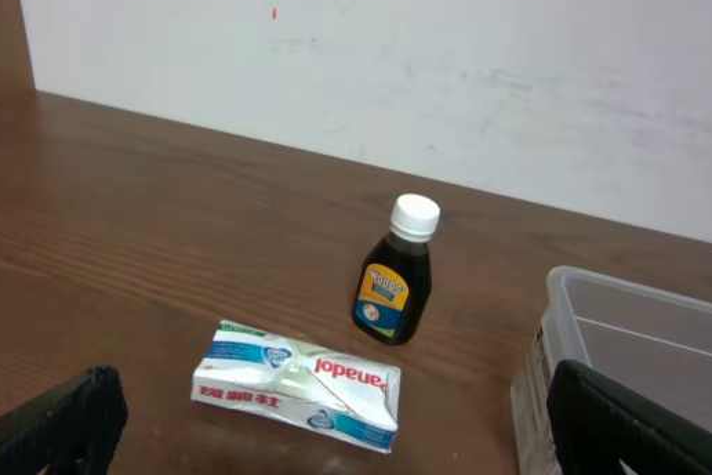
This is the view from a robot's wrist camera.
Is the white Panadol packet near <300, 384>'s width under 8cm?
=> yes
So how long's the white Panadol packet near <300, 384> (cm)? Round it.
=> It measures roughly 12cm.
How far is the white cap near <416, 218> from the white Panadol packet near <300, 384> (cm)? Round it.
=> Somewhere around 12cm.
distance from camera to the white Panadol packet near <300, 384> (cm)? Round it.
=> Somewhere near 26cm.
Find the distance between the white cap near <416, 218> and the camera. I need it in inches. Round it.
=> Its depth is about 11in.
